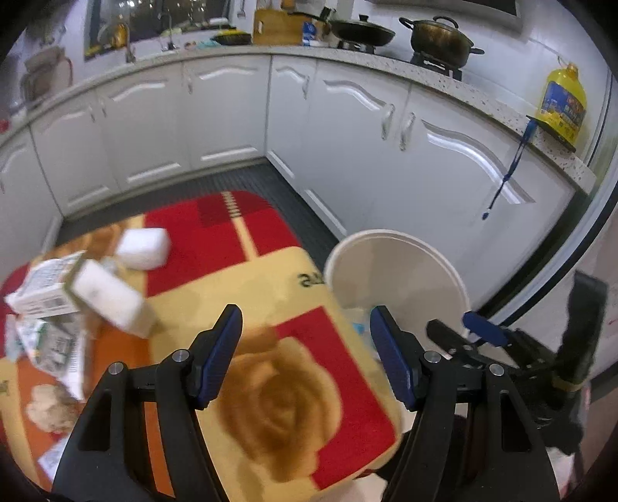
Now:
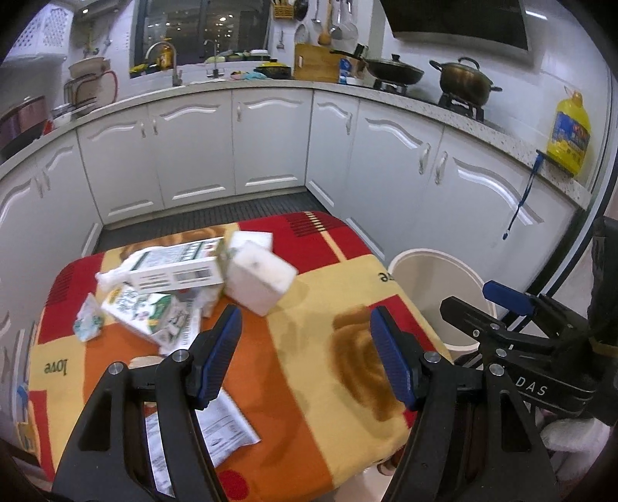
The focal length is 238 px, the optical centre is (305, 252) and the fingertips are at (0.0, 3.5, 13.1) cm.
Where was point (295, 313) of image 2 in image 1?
[181, 336]
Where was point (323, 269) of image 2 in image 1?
[224, 272]
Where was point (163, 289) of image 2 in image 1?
[42, 315]
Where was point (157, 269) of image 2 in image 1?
[29, 296]
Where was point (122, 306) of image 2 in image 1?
[24, 331]
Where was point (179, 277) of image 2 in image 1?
[46, 304]
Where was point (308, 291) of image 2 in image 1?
[199, 304]
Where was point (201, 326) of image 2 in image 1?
[91, 349]
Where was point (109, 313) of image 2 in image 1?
[20, 337]
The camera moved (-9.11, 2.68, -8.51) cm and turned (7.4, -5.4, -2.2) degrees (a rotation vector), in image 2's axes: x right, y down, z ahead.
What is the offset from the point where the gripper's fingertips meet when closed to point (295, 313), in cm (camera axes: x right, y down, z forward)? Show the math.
In image 1: (181, 336)
Lens distortion: too large to triangulate
Estimated depth ≈ 27.6 cm
Right of the camera = (x - centre x) · depth / focal length = (295 - 305) · 27.6 / 238 = -1.2 cm
Down from the camera = (y - centre y) · depth / focal length = (313 - 252) · 27.6 / 238 = 7.1 cm
Offset = (right, down, depth) - fingertips = (-1.2, 7.1, 27.6) - (0.0, 3.5, 13.1) = (-1.2, 3.6, 14.5) cm
Would closing now pinch that exact spot? no
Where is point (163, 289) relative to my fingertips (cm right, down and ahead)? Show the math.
In image 1: (42, 315)
Lens distortion: too large to triangulate
Estimated depth ≈ 20.4 cm
Right of the camera ≈ -14.1 cm
Down from the camera ≈ 3.6 cm
Offset = (right, down, depth) - fingertips = (-14.1, 3.6, 20.4) - (0.0, 3.5, 13.1) = (-14.1, 0.1, 7.3) cm
Would closing now pinch that exact spot? no
